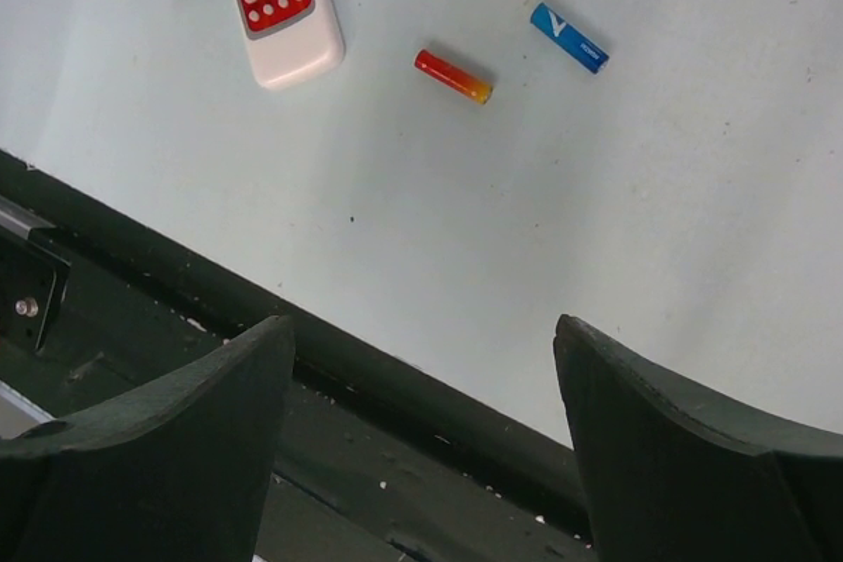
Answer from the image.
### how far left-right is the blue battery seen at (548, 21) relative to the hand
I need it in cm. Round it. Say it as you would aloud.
Six centimetres to the right

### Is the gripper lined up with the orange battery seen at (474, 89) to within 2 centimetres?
Nope

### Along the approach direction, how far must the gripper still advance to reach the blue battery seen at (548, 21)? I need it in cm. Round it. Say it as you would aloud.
Eighteen centimetres

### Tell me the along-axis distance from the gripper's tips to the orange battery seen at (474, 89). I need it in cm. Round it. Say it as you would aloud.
Sixteen centimetres

